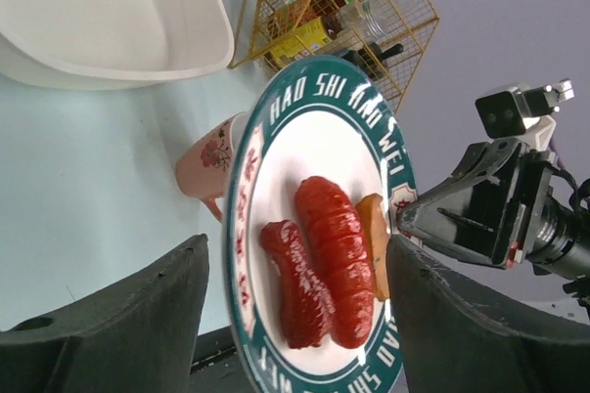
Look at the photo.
For alignment with the pale plate seen at (322, 129), is a rightward move of the end effector required? Return JSON. -> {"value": true}
How far from the camera would you say the pale plate seen at (322, 129) is (centimeters)? Return JSON. -> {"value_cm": 24.3}
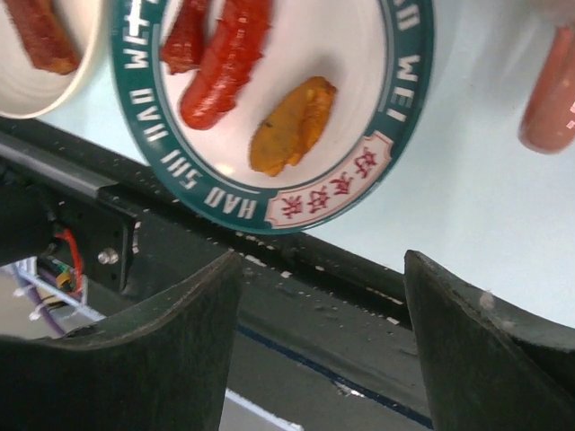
For alignment with the pale plate seen at (15, 90), is a rightward move of the end effector required? Return JSON. -> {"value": false}
How far from the camera would you say the pale plate seen at (15, 90) is (centimeters)? Return JSON. -> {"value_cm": 30.2}
